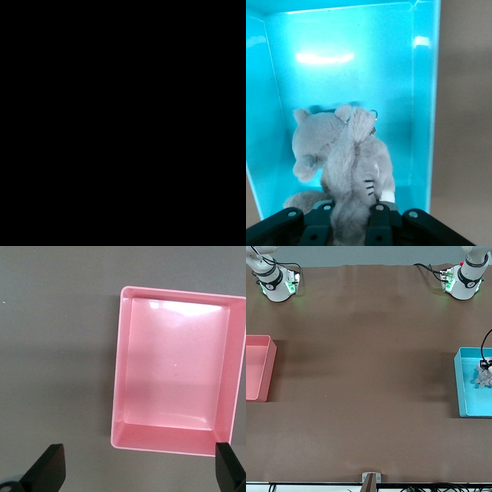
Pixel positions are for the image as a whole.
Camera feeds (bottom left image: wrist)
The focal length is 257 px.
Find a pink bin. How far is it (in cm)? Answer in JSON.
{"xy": [178, 373], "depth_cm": 59.0}
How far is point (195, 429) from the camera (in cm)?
61.1
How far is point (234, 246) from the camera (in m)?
0.548
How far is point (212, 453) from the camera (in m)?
0.518
